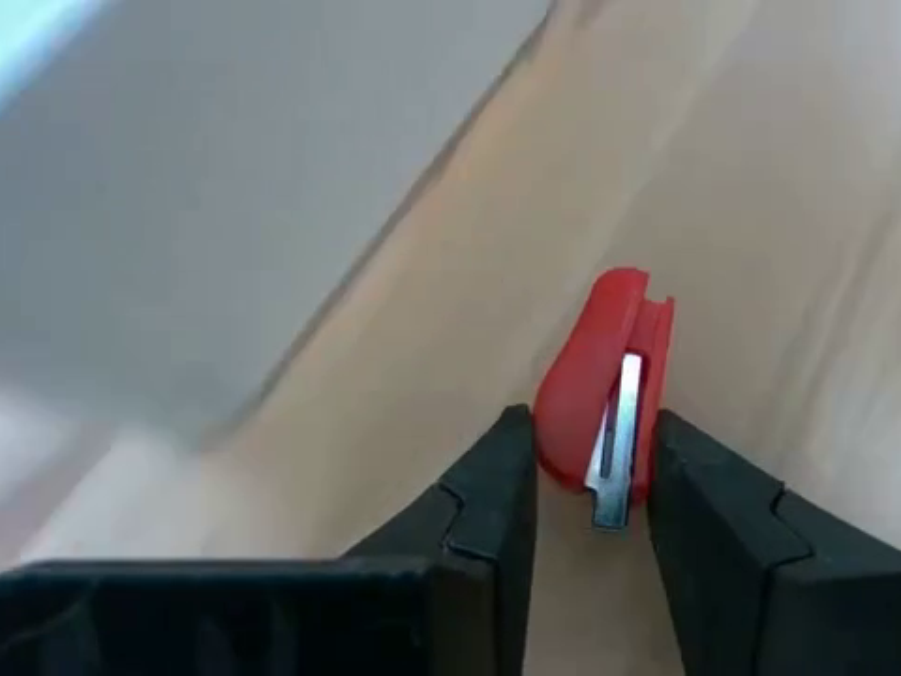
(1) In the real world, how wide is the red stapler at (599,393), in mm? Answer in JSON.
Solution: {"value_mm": 21}
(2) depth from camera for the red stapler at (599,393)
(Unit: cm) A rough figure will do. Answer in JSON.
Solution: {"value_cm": 10}
